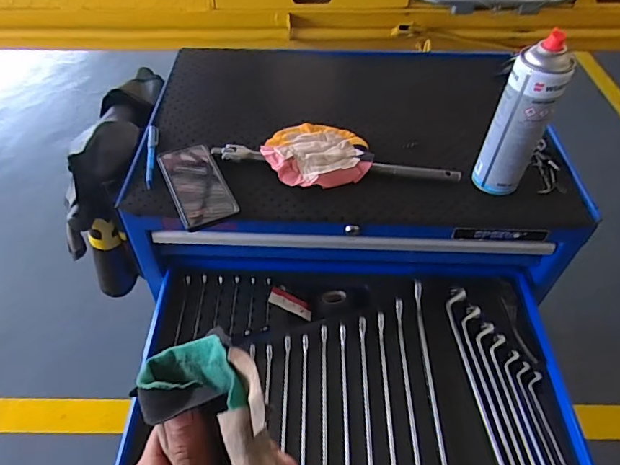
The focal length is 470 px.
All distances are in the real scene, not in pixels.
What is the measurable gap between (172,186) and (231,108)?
20.2 centimetres

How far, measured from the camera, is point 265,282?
0.750 m

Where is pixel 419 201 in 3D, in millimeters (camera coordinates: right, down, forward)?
(151, -42, 654)

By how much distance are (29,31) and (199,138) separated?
648mm

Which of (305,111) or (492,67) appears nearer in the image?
(492,67)

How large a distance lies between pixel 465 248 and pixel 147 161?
1.586 ft

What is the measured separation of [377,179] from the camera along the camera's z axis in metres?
0.666

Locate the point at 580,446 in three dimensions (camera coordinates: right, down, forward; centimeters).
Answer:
(33.5, 26.6, 59.2)

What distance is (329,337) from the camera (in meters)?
0.681

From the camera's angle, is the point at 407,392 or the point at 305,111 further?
the point at 305,111

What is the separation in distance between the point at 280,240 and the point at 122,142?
0.305 meters

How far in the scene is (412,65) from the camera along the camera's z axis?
73.4 centimetres

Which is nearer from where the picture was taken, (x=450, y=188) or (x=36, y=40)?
(x=450, y=188)

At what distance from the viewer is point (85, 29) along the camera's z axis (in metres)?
1.046

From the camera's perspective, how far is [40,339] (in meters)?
1.480

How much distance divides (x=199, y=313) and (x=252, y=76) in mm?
417

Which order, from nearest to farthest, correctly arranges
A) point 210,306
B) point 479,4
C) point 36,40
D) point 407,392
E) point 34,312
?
point 407,392, point 210,306, point 479,4, point 36,40, point 34,312

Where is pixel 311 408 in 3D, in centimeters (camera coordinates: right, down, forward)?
(0.2, 23.5, 62.1)

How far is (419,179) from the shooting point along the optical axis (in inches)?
26.46

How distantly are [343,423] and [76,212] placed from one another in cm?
48.1

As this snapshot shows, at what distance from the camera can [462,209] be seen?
2.162ft

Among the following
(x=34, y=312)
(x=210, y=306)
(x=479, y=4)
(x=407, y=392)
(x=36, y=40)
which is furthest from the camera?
(x=34, y=312)

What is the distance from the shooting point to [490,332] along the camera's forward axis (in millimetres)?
694
